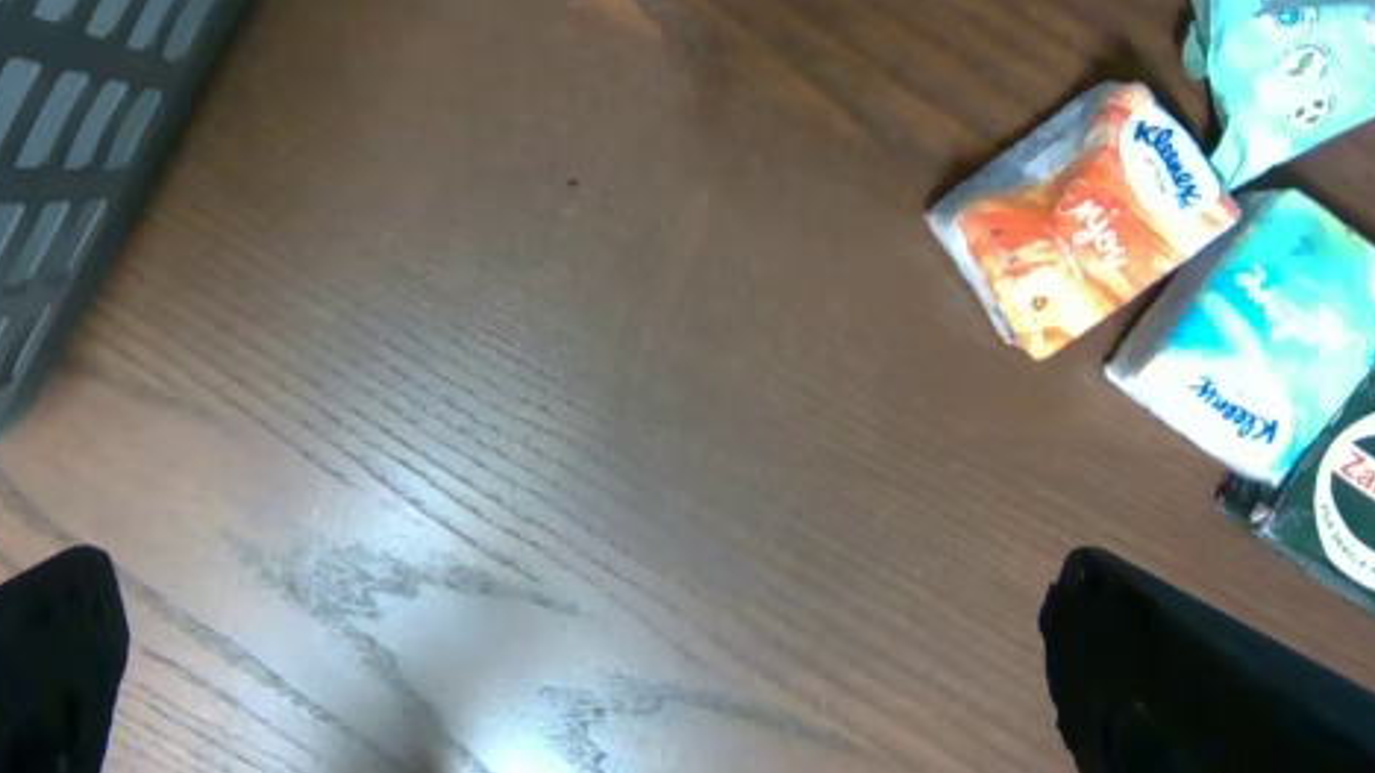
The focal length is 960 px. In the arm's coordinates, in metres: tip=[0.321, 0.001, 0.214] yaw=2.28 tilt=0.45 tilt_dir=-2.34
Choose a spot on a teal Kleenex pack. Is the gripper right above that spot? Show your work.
Teal Kleenex pack: at (1276, 321)
Where the gripper would land: (600, 370)
Offset right in the picture ≈ 0.195 m
Offset up in the picture ≈ 0.020 m
Picture right, in the arm's axes = (cos(yaw), sin(yaw)) = (cos(2.28), sin(2.28)) = (-0.651, 0.759)
Picture up, in the arm's axes = (-sin(yaw), cos(yaw)) = (-0.759, -0.651)
Move = offset right × picture right + offset up × picture up = 0.195 × (-0.651, 0.759) + 0.020 × (-0.759, -0.651) = (-0.142, 0.135) m
Target = tip + move = (0.321, 0.001) + (-0.142, 0.135) = (0.179, 0.136) m
Distance to move = √((-0.142)² + 0.135²) = 0.196 m
Lined up (within 0.02 m)? 0.196 ≥ 0.02, so no
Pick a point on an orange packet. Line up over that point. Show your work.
Orange packet: at (1091, 207)
Where the gripper would land: (600, 370)
Offset right in the picture ≈ 0.140 m
Offset up in the picture ≈ 0.053 m
Picture right, in the arm's axes = (cos(yaw), sin(yaw)) = (cos(2.28), sin(2.28)) = (-0.651, 0.759)
Picture up, in the arm's axes = (-sin(yaw), cos(yaw)) = (-0.759, -0.651)
Move = offset right × picture right + offset up × picture up = 0.140 × (-0.651, 0.759) + 0.053 × (-0.759, -0.651) = (-0.131, 0.072) m
Target = tip + move = (0.321, 0.001) + (-0.131, 0.072) = (0.190, 0.073) m
Distance to move = √((-0.131)² + 0.072²) = 0.149 m
Lined up before moving (within 0.02 m)? 0.149 ≥ 0.02, so no
